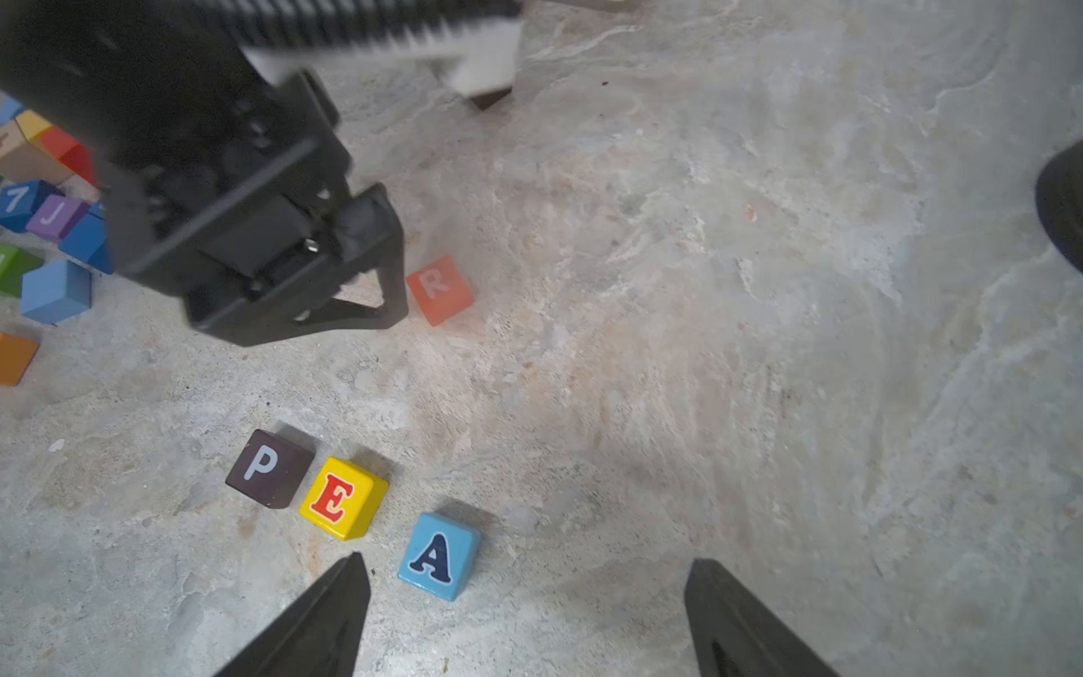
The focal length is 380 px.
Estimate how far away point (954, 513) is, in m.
0.185
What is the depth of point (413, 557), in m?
0.179
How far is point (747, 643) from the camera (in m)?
0.070
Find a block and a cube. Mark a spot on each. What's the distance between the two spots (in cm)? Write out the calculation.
Block: pixel (441, 551), depth ~ 17.9 cm
Cube: pixel (272, 464), depth ~ 20.3 cm
Difference across the image ~ 10.1 cm
Depth difference = 20.3 - 17.9 = 2.4 cm
Straight-line distance = sqrt(difference across the image**2 + depth difference**2) = sqrt(10.1**2 + 2.4**2) = 10.4 cm
